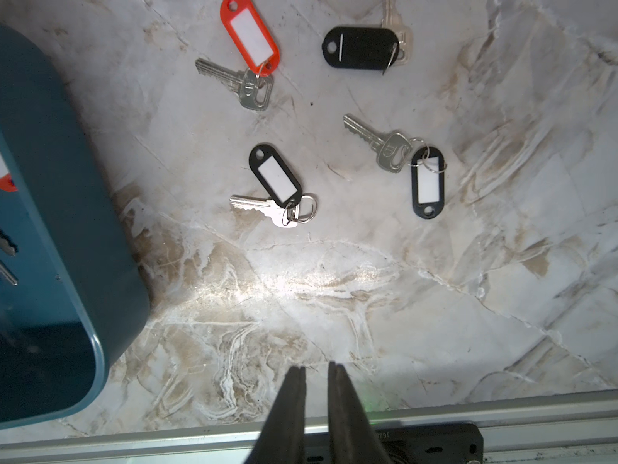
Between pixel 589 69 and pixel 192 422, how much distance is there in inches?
16.27

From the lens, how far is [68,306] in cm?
23.0

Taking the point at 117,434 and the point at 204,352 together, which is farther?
the point at 117,434

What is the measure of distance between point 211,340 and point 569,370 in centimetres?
31.5

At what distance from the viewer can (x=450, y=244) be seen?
19.8 cm

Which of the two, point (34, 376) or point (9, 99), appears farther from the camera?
point (34, 376)

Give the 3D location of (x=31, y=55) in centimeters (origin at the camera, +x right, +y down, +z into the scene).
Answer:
(-16.9, -10.0, 16.4)

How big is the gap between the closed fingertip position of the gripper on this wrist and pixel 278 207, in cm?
12.6

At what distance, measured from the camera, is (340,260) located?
0.207 meters

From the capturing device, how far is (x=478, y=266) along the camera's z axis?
0.660 feet

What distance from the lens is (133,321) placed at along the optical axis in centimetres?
19.3

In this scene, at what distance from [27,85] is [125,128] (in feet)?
0.159

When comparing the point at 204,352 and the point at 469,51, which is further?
the point at 204,352

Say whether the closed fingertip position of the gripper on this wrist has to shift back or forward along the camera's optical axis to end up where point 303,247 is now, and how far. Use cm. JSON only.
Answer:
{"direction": "forward", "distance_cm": 11.1}

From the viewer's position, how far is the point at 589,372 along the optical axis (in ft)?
0.717

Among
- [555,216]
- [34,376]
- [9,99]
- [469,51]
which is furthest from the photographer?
[34,376]

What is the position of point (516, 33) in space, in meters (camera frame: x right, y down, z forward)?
(0.133, -0.119, 0.161)

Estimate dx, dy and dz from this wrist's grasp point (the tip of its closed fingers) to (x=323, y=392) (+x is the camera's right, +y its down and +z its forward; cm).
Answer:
(0.9, 8.8, 14.5)

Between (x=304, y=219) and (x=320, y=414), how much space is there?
0.581ft

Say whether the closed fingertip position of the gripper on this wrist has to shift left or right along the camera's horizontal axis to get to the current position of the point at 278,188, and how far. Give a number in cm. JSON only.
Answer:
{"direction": "left", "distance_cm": 2.6}

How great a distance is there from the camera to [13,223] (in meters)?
0.213

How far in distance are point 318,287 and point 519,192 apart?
0.542ft

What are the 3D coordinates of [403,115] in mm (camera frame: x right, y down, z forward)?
(66, -75, 178)

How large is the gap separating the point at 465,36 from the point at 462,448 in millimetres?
309

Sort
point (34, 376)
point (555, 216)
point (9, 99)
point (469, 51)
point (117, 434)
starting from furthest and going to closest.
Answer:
point (117, 434)
point (34, 376)
point (555, 216)
point (469, 51)
point (9, 99)

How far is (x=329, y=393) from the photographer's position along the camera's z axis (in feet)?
0.264

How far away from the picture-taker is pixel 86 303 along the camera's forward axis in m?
0.154
